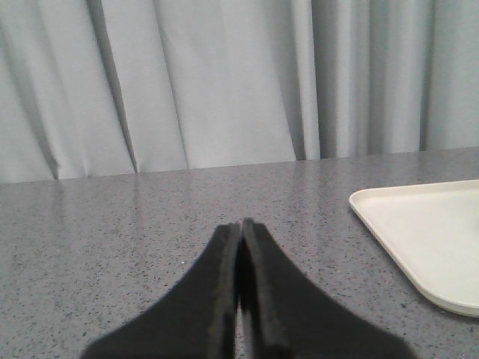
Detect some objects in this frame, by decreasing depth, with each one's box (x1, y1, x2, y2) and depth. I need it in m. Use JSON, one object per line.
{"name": "white curtain", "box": [0, 0, 479, 182], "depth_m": 0.596}
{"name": "white tray", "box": [350, 180, 479, 317], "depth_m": 0.353}

